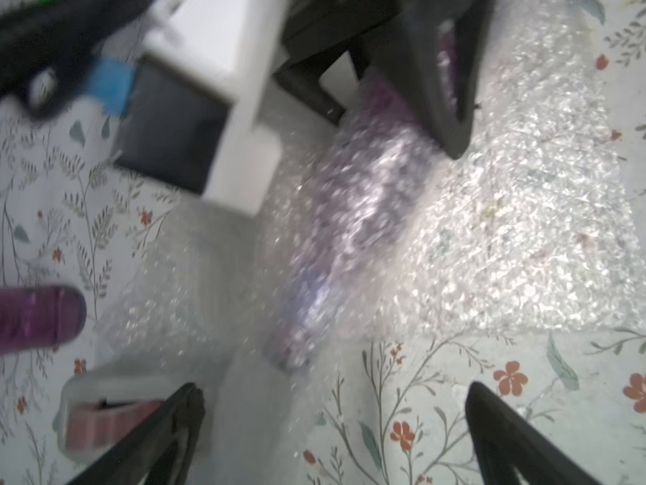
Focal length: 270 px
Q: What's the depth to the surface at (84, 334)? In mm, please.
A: 259 millimetres
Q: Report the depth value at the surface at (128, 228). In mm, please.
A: 257 millimetres
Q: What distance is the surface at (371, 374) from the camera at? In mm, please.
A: 182 millimetres
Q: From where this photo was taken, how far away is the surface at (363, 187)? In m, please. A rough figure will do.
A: 0.13 metres
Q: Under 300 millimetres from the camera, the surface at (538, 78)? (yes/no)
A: yes
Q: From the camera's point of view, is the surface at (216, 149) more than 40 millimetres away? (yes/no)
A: yes
